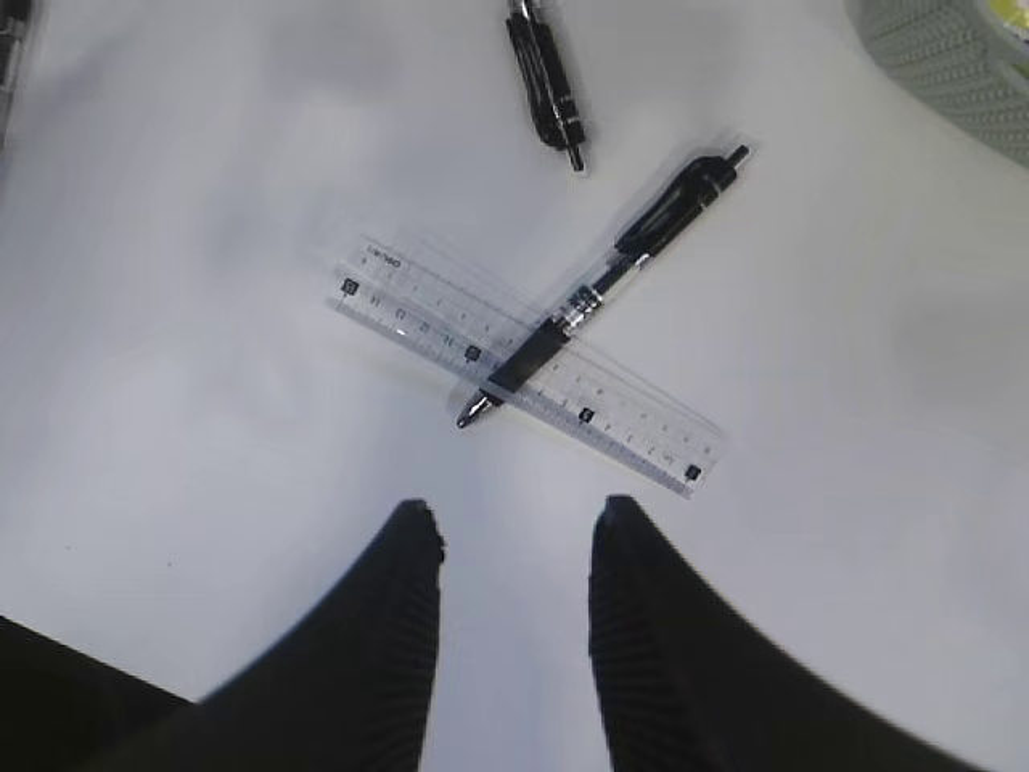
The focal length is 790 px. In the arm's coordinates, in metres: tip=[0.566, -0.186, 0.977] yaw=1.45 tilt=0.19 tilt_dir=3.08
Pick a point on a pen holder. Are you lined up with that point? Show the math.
Pen holder: pixel (955, 52)
Where the gripper would land: (506, 307)
Offset right in the picture ~ 0.126 m
Offset up in the picture ~ 0.084 m
Picture right, in the arm's axes = (cos(yaw), sin(yaw)) = (cos(1.45), sin(1.45)) = (0.121, 0.993)
Picture up, in the arm's axes = (-sin(yaw), cos(yaw)) = (-0.993, 0.121)
Move = offset right * picture right + offset up * picture up = 0.126 * (0.121, 0.993) + 0.084 * (-0.993, 0.121) = (-0.068, 0.135) m
Target = tip + move = (0.566, -0.186) + (-0.068, 0.135) = (0.498, -0.051) m
Length of the move = sqrt((-0.068)**2 + 0.135**2) = 0.151 m
Lined up (within 0.02 m)? 0.151 >= 0.02, so no
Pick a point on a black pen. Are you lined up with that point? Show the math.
Black pen: pixel (698, 185)
Where the gripper would land: (506, 307)
Offset right in the picture ~ 0.069 m
Offset up in the picture ~ 0.046 m
Picture right, in the arm's axes = (cos(yaw), sin(yaw)) = (cos(1.45), sin(1.45)) = (0.121, 0.993)
Picture up, in the arm's axes = (-sin(yaw), cos(yaw)) = (-0.993, 0.121)
Move = offset right * picture right + offset up * picture up = 0.069 * (0.121, 0.993) + 0.046 * (-0.993, 0.121) = (-0.037, 0.074) m
Target = tip + move = (0.566, -0.186) + (-0.037, 0.074) = (0.529, -0.112) m
Length of the move = sqrt((-0.037)**2 + 0.074**2) = 0.083 m
Lined up (within 0.02 m)? 0.083 >= 0.02, so no
